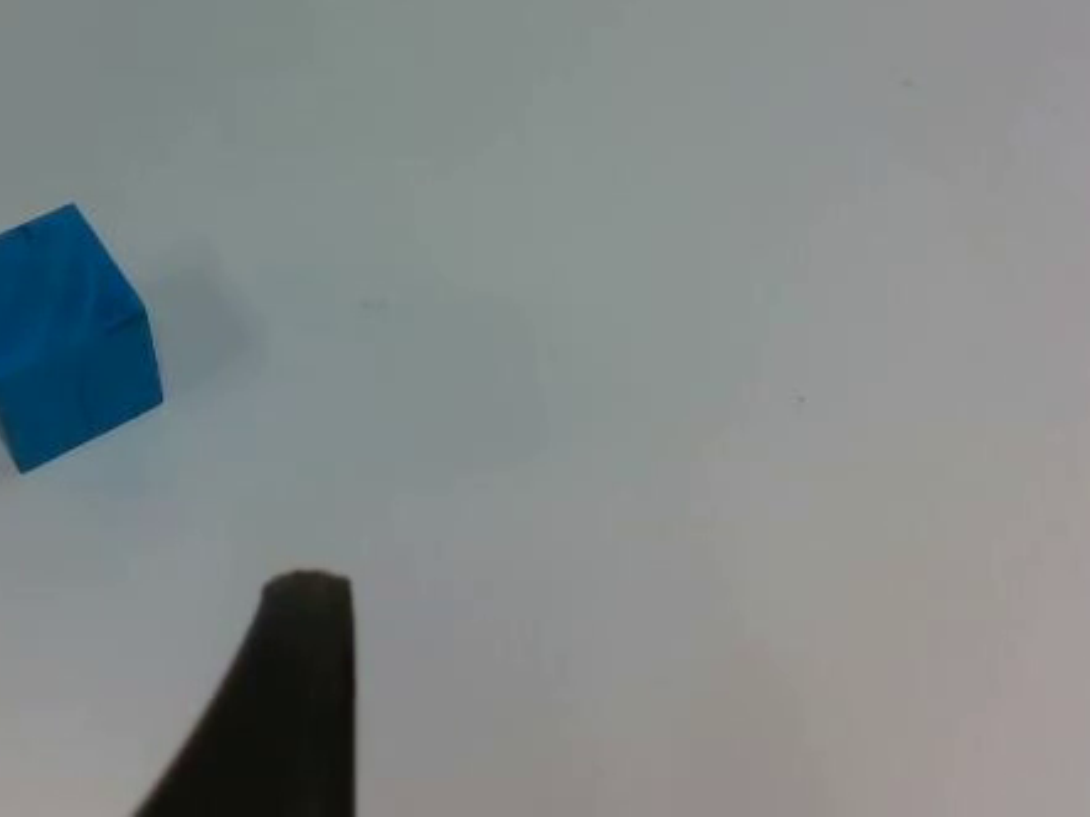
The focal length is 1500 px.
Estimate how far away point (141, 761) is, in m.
0.395
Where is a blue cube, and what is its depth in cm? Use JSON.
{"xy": [48, 324], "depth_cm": 42.6}
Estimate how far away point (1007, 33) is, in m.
0.563
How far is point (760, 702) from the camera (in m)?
0.401
